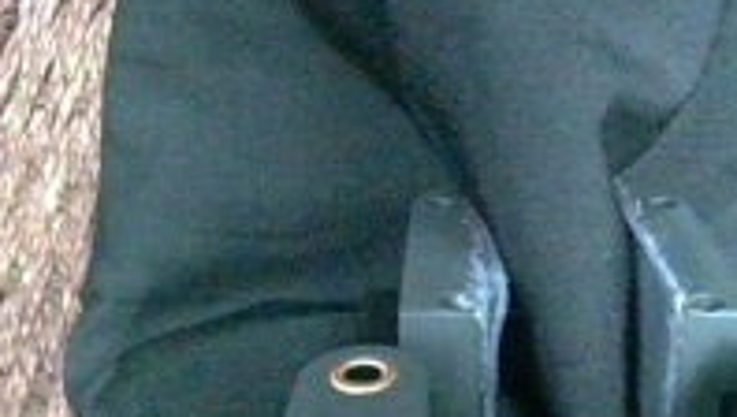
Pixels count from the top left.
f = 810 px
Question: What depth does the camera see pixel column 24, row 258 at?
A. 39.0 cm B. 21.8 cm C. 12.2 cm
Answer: B

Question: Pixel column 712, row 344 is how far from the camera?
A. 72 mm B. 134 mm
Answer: A

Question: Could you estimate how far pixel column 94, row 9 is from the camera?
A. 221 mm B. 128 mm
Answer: A

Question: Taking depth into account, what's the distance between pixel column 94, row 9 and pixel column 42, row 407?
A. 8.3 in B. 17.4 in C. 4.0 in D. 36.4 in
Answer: C

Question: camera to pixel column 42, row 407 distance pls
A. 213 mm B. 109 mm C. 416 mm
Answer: A

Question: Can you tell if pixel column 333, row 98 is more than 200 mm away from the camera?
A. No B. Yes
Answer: A

